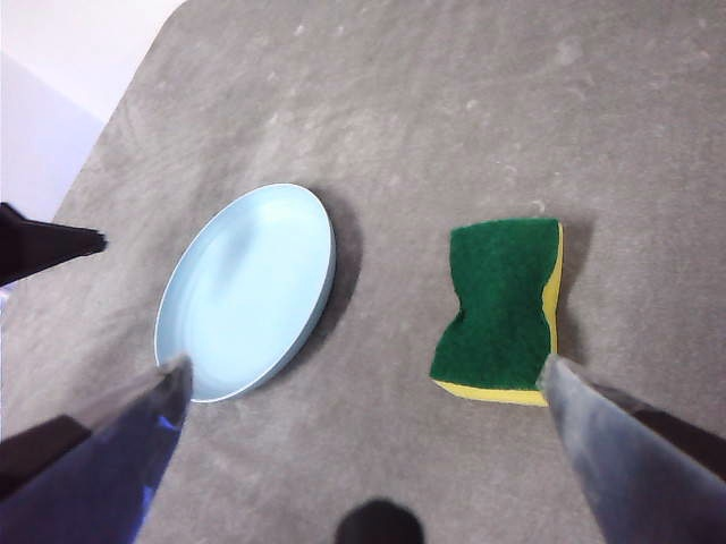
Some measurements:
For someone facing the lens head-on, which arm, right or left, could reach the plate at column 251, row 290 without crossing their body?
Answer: Right.
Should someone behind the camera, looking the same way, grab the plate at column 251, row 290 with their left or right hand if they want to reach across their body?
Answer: Right.
